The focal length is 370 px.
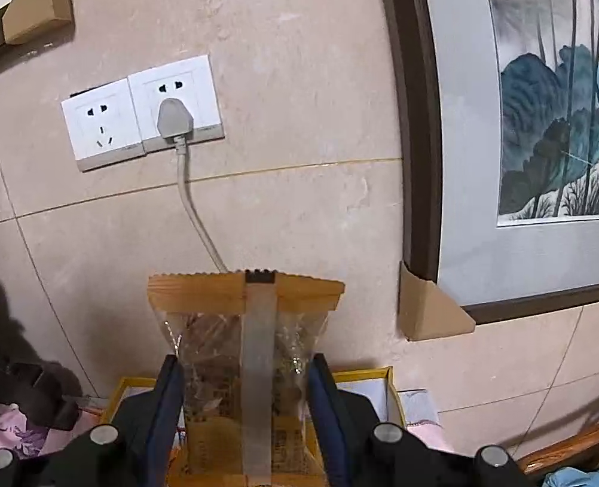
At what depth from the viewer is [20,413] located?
1.448 feet

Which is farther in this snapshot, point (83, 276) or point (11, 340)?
point (11, 340)

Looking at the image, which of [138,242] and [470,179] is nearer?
[470,179]

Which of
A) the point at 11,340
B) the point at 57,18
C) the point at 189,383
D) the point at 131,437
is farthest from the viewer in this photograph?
the point at 11,340

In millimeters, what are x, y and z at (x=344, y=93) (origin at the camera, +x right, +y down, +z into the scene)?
(45, -142, 328)

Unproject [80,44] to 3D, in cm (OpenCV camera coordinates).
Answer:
(-21.6, -21.4, 29.2)

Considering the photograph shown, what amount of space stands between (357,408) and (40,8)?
1.338 ft

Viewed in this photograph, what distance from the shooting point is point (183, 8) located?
0.941 feet

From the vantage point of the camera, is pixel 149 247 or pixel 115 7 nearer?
pixel 115 7

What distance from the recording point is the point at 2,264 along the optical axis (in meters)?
0.401

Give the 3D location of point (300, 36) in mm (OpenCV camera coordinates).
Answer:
(7, -192, 305)

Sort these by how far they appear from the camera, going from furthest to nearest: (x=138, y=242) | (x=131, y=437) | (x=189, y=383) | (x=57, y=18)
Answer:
(x=138, y=242), (x=57, y=18), (x=189, y=383), (x=131, y=437)

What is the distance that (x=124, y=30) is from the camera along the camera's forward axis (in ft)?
0.957

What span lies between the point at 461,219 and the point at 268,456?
0.301 m

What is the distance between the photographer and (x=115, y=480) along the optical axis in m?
0.057

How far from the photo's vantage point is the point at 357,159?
35.6 centimetres

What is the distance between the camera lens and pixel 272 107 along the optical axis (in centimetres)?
33.3

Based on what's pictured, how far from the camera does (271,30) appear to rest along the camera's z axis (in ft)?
0.990

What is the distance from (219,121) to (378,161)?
0.159m

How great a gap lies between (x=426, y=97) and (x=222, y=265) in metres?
0.271

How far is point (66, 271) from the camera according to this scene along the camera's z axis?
1.329 feet

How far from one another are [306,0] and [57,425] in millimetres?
646

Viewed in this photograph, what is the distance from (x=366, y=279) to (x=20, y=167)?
43.6 cm
